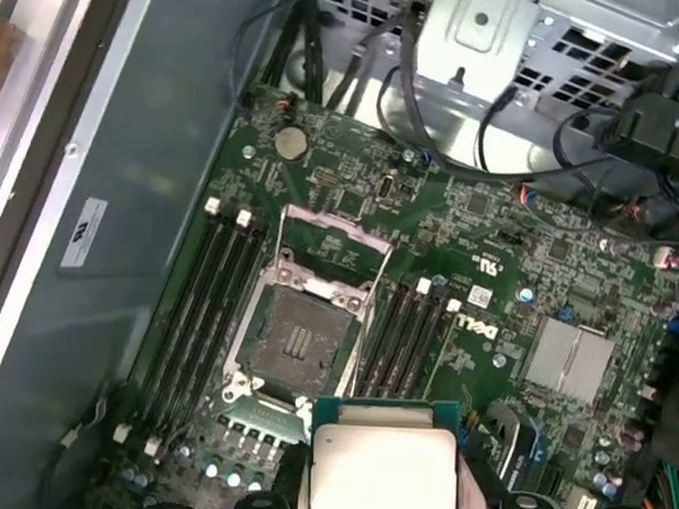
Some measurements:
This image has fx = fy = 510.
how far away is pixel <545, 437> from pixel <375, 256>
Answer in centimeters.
~16 cm

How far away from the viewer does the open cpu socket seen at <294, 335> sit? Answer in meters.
~0.32 m

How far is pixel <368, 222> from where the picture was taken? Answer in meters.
~0.32 m

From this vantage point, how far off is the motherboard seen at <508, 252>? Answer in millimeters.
~315 mm

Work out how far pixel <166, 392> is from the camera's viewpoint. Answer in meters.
~0.32 m

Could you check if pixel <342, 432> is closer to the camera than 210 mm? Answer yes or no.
yes

